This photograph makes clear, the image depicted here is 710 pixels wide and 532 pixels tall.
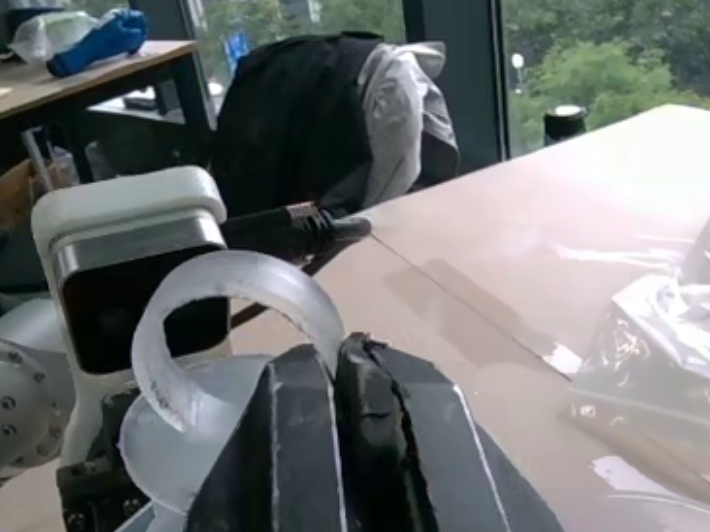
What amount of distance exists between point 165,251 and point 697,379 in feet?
1.057

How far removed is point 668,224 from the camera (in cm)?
61.8

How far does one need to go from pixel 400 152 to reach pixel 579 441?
2.214ft

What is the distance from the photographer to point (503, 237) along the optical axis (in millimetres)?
654

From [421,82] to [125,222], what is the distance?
3.015 ft

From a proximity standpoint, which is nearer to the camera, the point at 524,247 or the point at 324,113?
the point at 524,247

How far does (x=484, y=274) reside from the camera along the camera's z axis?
0.605 meters

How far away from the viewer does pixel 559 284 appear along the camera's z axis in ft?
1.863

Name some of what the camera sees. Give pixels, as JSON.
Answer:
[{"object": "whitish plunger ring", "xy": [218, 323]}]

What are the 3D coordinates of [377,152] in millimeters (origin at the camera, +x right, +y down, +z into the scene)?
(27, -148, 1056)

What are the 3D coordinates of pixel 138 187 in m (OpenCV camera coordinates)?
(-0.054, -0.019, 0.189)

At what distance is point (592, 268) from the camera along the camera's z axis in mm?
578

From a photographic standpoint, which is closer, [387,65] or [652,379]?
[652,379]

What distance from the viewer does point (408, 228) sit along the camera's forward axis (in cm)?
70.8

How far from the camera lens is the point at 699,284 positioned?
1.516 ft

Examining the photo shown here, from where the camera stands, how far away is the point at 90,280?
17.3cm

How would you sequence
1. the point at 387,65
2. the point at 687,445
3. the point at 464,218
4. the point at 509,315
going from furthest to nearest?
the point at 387,65 → the point at 464,218 → the point at 509,315 → the point at 687,445

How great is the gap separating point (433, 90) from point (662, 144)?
389 millimetres
